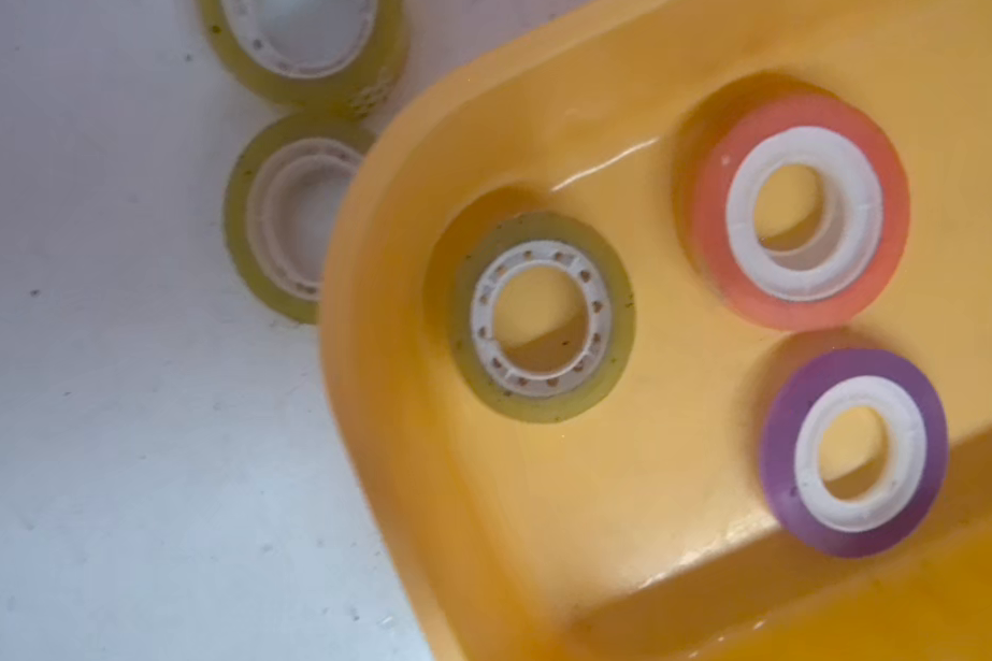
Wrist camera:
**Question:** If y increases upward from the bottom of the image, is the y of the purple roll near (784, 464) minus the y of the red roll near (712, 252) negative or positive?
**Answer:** negative

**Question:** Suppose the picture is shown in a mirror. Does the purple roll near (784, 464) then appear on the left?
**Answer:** yes

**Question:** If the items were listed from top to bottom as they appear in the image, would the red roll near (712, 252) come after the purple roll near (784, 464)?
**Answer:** no

